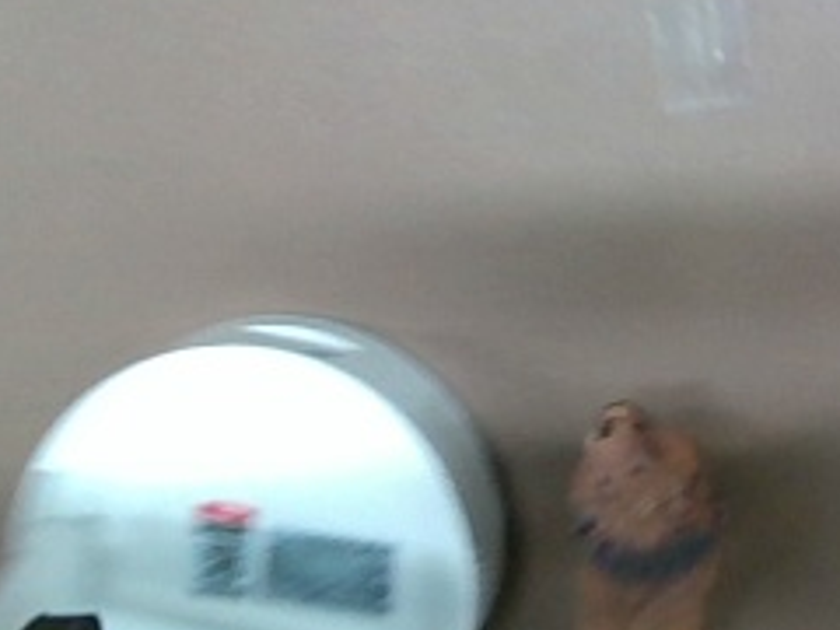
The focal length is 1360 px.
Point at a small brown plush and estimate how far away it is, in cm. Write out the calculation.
Location: (642, 505)
Edges: (580, 614), (706, 613)
Size in pixels = sqrt((706 - 580)**2 + (614 - 613)**2) = 126 px
Actual size ~ 2.8 cm
Depth = focal length * actual size / size in pixels = 1360 * 2.8 / 126 = 30.2 cm
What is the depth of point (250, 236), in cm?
36.1
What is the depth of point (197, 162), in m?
0.362
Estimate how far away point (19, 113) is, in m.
0.366
